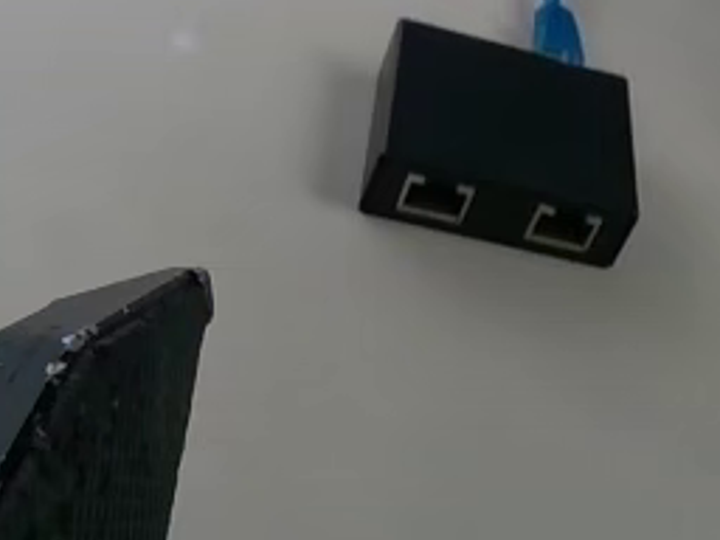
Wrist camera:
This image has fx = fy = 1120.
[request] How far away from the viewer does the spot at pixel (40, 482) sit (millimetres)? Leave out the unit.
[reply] 69
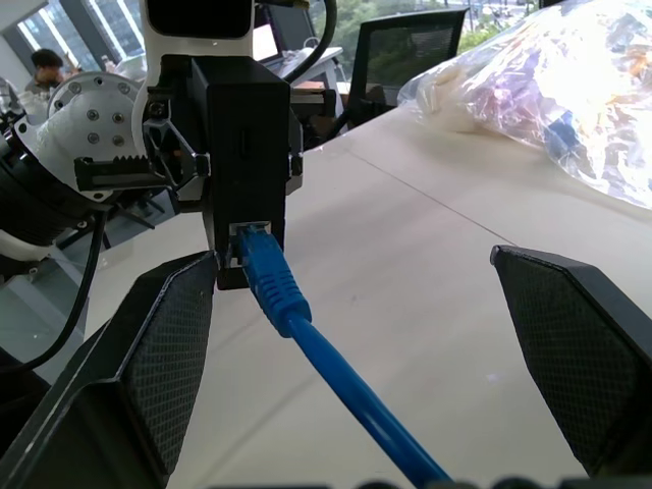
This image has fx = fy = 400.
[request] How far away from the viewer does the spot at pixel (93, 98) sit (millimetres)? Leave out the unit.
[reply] 196
